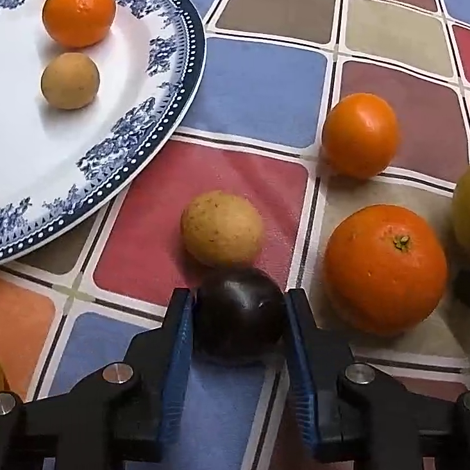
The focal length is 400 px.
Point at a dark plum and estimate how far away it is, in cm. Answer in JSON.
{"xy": [240, 317], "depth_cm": 10.3}
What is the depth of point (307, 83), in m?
0.18
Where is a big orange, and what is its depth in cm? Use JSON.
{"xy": [384, 268], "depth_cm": 10.2}
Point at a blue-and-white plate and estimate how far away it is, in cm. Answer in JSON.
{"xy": [6, 163], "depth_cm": 15.1}
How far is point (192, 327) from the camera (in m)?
0.11
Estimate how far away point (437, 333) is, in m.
0.12
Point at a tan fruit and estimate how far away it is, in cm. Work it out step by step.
Pixel: (222, 228)
Endpoints: (179, 229), (264, 229)
Size in pixels = 264 - 179 = 85 px
True size ~ 2.7 cm
Depth = focal length * true size / size in pixels = 400 * 2.7 / 85 = 12.7 cm
